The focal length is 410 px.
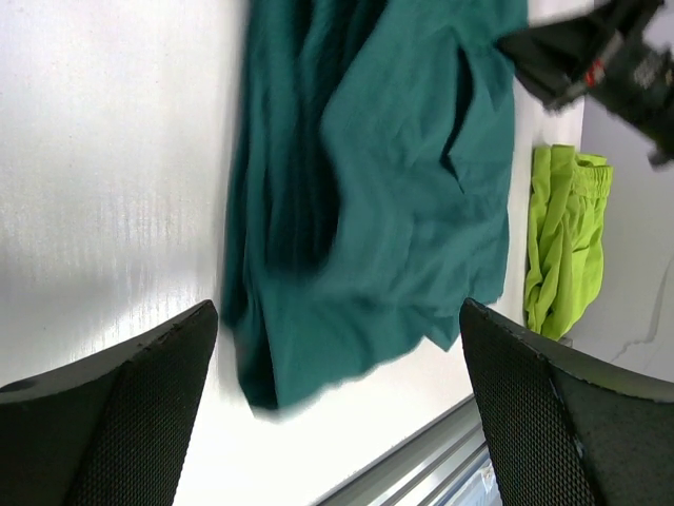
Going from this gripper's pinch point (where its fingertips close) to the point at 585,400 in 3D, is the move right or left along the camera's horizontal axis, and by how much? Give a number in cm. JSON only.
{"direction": "right", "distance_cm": 4.5}

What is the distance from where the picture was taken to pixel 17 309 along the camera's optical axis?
13.0 cm

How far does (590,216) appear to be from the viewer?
1.969 ft

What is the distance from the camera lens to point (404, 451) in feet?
1.052

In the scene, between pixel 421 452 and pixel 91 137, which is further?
pixel 421 452

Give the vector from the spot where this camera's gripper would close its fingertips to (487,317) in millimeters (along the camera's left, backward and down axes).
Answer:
(-46, 29, 1)

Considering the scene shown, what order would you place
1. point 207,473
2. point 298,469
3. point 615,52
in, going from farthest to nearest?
point 615,52, point 298,469, point 207,473

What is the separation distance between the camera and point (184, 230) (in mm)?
169

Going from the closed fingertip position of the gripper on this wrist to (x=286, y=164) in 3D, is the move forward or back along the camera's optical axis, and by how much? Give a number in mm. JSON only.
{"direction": "forward", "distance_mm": 41}

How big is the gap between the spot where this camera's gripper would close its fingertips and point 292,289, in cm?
5.6

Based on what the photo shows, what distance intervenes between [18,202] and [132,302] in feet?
0.160

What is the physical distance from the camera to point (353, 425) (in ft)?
0.864

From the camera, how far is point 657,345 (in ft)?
2.291

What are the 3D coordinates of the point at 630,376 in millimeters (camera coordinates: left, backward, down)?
(-56, -77, 23)

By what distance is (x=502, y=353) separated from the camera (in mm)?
107

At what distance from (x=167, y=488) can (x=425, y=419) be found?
0.276m

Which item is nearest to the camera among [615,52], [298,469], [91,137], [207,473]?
[91,137]

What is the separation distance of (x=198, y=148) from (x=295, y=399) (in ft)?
0.415

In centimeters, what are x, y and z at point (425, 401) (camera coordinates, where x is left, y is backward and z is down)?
(-7.3, -33.9, 12.2)

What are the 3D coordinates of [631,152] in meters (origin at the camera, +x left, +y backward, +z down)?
(-0.513, -0.711, -0.177)

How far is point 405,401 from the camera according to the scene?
1.022 ft

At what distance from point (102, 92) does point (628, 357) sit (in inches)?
34.56

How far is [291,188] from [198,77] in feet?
0.195

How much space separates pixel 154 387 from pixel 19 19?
117 mm

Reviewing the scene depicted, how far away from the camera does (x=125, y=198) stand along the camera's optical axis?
0.151 meters

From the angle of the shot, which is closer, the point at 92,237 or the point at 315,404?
the point at 92,237

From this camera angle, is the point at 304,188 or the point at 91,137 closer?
the point at 91,137
